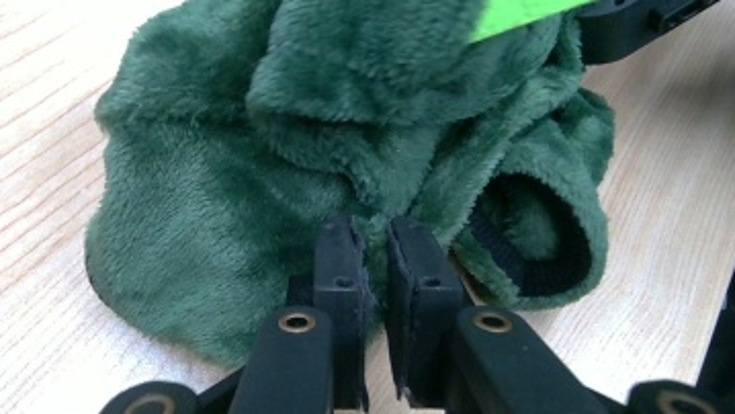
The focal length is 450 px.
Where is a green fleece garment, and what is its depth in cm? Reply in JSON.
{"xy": [299, 167], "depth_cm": 10.6}
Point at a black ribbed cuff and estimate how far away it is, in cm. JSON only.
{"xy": [529, 267], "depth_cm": 13.4}
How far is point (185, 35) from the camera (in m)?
0.11
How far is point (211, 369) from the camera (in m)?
0.12
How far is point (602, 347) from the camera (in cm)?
14.9
